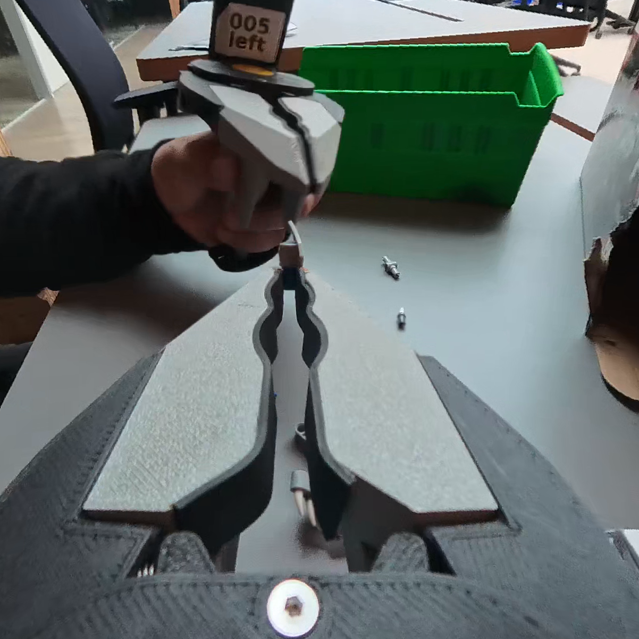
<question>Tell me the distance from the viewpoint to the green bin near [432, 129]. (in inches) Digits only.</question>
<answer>15.3</answer>
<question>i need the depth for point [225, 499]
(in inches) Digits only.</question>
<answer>2.6</answer>
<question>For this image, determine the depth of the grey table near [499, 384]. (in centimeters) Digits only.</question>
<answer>26.1</answer>
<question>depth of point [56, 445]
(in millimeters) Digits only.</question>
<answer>71</answer>
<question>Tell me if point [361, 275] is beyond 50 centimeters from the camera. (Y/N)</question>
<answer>N</answer>
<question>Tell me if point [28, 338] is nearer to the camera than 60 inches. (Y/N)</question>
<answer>Y</answer>
